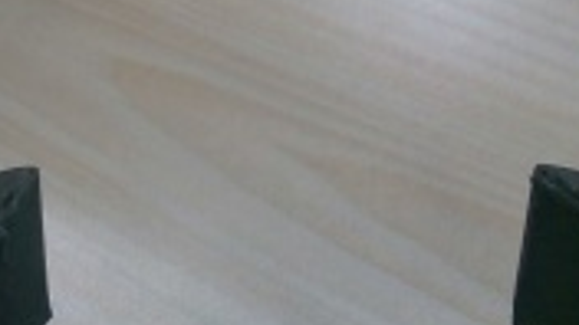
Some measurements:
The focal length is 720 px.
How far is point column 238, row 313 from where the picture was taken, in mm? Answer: around 138 millimeters
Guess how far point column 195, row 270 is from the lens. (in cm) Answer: around 14.1 centimeters
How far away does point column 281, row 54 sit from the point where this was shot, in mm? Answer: around 173 millimeters
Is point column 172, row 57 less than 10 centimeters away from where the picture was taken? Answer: nope
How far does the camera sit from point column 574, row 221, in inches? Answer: around 3.4 inches
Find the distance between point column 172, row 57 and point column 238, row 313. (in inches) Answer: around 2.6 inches
